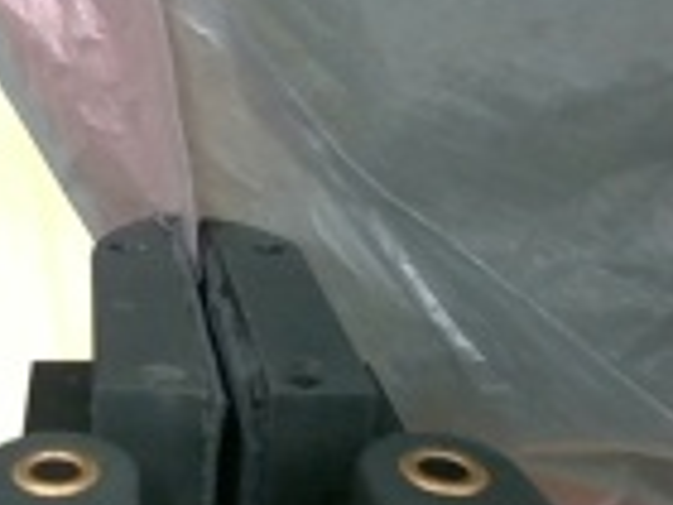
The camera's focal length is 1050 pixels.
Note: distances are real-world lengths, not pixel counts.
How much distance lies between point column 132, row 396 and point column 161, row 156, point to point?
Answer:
approximately 4.2cm
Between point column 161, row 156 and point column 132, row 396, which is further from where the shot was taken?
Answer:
point column 161, row 156
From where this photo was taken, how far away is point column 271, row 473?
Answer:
approximately 8.2cm
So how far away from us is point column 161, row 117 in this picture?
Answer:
approximately 11.3cm
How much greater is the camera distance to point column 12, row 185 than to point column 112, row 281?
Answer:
approximately 25.7cm
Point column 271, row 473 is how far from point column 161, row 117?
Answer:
approximately 4.7cm
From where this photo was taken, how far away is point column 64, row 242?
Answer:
approximately 34.5cm
